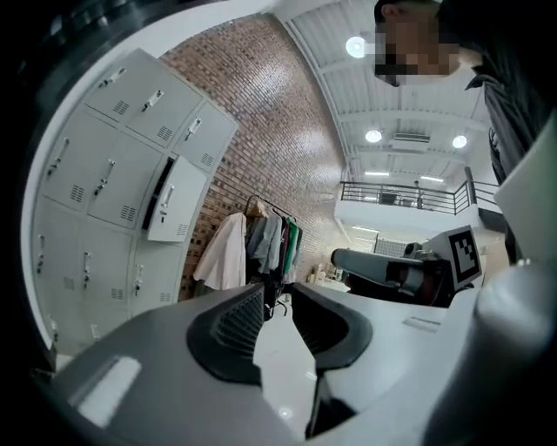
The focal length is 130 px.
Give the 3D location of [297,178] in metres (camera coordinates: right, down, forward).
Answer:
(0.354, -0.830, 2.450)

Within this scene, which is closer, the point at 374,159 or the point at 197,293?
the point at 197,293

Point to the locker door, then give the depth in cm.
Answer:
(173, 199), 53.7 cm

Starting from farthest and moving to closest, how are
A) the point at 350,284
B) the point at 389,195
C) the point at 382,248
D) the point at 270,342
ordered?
1. the point at 389,195
2. the point at 382,248
3. the point at 270,342
4. the point at 350,284

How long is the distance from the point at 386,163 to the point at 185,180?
8210 millimetres

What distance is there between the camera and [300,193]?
264.6cm

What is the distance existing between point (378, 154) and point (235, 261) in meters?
7.571

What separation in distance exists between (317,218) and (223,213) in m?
2.870

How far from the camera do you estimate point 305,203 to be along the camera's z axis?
286.9 cm

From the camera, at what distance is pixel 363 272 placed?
12.2cm

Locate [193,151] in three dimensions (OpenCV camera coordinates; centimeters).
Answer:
(-50.1, -41.3, 64.1)

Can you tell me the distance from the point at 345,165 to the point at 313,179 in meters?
4.433

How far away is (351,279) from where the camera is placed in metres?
0.158

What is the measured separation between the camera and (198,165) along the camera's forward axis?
0.687 metres

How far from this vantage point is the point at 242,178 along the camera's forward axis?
1.463m

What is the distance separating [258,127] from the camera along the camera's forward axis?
1.515 meters

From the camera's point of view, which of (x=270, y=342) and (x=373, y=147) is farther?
(x=373, y=147)

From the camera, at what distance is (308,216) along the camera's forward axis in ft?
10.215
